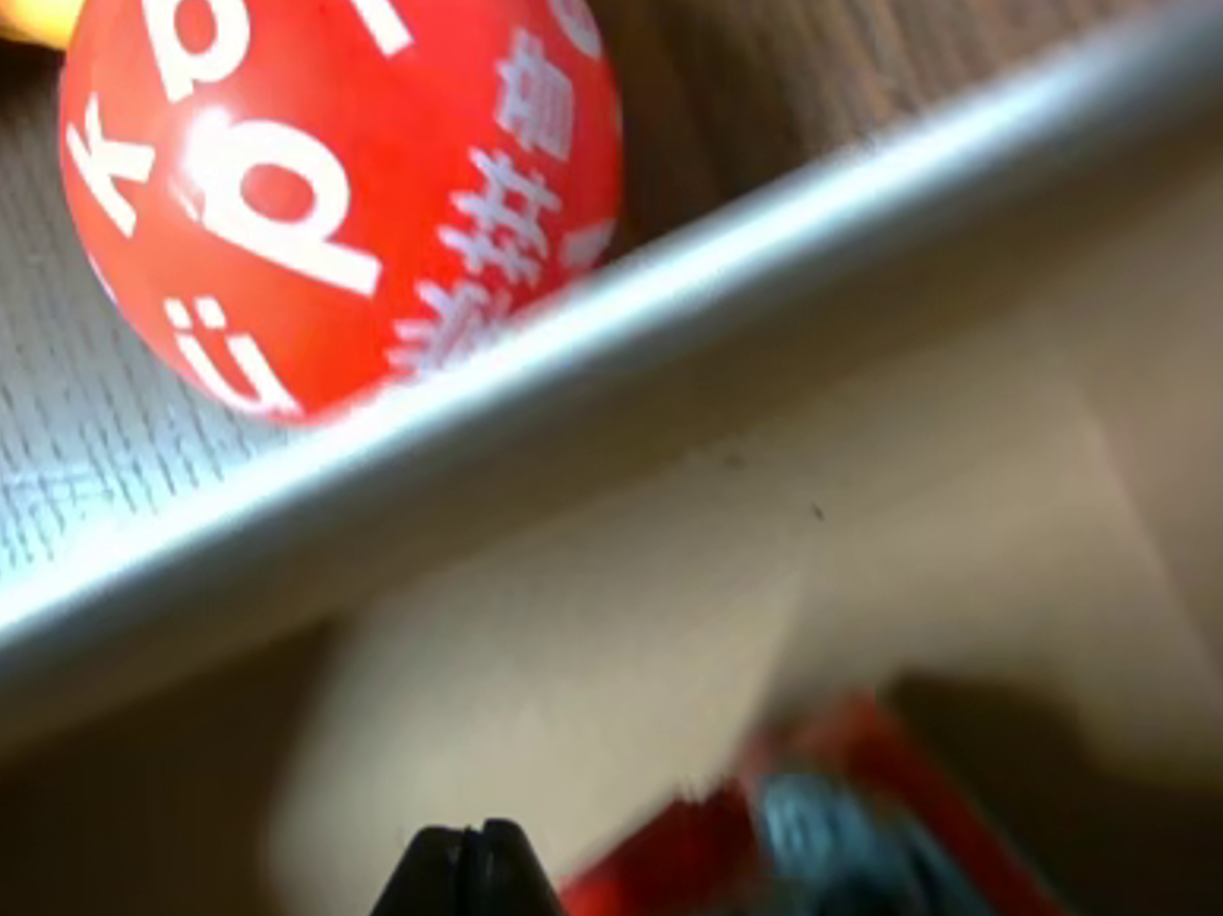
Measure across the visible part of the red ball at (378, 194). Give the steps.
Real size ≈ 5.8 cm
Endpoints: (67, 194), (617, 194)
Apparent size = 617 - 67 = 550 px
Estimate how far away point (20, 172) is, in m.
0.167
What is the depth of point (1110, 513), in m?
0.134
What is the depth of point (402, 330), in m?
0.101
